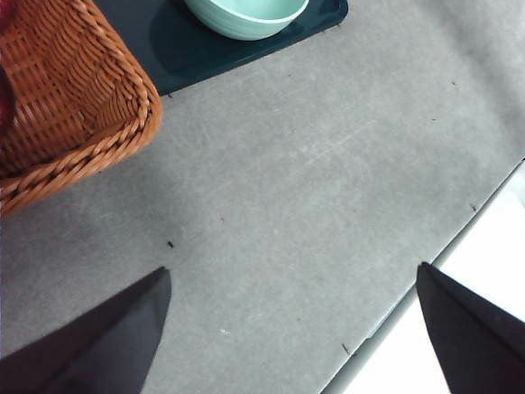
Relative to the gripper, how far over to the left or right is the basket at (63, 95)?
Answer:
left: 16.5 centimetres
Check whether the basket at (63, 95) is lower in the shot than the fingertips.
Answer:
no
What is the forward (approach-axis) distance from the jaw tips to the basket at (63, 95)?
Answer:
18.8 centimetres
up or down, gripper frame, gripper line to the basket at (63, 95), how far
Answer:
up: 2.4 centimetres
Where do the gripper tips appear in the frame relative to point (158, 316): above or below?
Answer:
above
